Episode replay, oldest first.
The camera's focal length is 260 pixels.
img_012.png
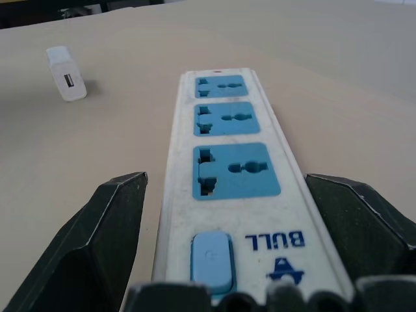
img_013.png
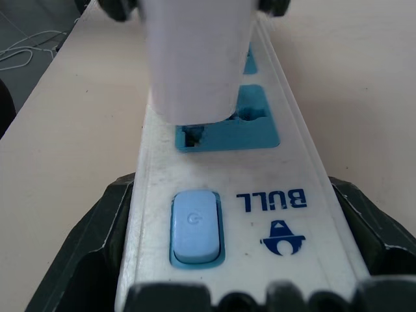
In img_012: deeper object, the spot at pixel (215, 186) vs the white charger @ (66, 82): The white charger @ (66, 82).
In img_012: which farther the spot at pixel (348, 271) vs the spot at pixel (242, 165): The spot at pixel (242, 165).
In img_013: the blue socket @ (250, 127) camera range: 85 mm.
